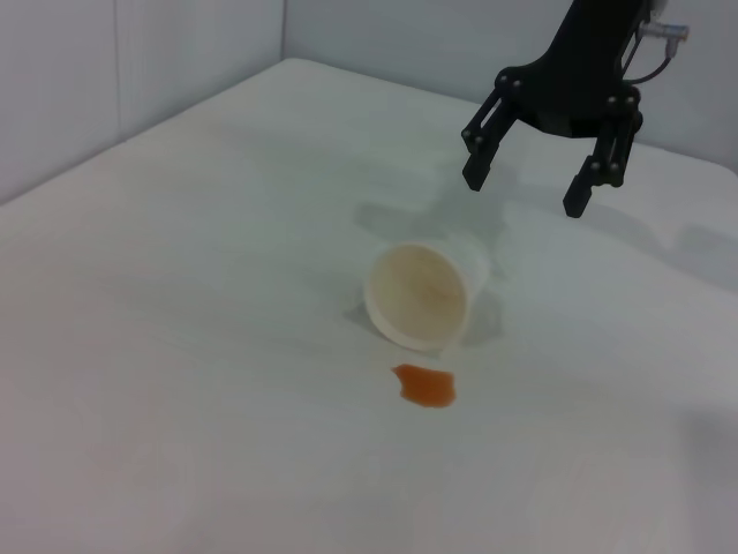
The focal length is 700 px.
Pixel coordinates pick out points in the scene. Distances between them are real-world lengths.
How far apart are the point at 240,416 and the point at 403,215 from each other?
0.945 ft

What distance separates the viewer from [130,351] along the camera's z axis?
0.411 m

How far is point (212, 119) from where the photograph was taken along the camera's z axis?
73.0cm

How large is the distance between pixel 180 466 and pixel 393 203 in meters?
0.350

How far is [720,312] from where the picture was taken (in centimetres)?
56.2

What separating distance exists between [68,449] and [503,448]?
227mm

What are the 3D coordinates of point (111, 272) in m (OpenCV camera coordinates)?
(-0.168, -0.005, 0.474)

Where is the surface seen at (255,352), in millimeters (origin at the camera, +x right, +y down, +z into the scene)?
(-65, 44, 429)

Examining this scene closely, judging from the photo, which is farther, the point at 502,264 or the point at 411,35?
the point at 411,35

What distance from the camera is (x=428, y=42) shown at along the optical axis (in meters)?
0.900

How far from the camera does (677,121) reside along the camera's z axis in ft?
2.821

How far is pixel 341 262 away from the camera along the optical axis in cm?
53.4

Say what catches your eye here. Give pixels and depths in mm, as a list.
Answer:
- stain (428, 387): 427 mm

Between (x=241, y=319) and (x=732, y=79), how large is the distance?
0.673 meters

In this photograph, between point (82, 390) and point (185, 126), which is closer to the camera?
point (82, 390)

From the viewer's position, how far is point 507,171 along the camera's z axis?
0.744m

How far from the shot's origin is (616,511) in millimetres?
368

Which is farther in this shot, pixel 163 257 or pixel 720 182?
pixel 720 182
